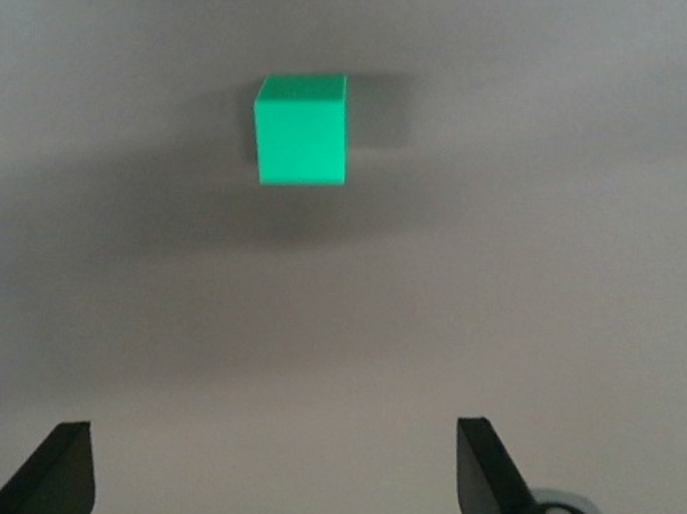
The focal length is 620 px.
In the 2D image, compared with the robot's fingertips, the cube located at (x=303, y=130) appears higher.
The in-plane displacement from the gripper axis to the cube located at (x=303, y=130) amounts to 0.7 cm to the right and 7.9 cm up.
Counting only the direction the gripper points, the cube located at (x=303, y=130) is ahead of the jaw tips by 9.7 cm.
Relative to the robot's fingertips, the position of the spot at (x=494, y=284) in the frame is higher.
